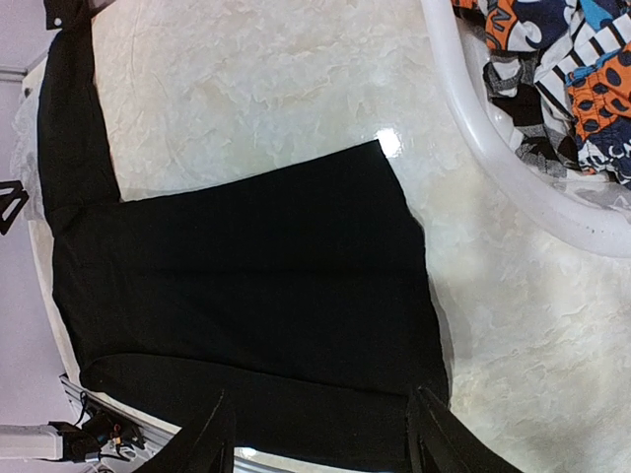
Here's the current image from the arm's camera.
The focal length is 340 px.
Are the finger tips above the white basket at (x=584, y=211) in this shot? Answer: no
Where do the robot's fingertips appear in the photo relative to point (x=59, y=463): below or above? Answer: above
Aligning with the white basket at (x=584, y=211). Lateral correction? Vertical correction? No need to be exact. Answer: right by 11 centimetres, up by 5 centimetres
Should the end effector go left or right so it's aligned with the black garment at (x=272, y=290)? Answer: left
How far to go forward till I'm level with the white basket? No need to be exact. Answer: 4 centimetres
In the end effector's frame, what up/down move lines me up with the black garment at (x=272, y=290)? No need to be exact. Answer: down by 10 centimetres
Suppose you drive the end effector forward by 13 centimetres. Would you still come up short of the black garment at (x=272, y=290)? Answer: yes
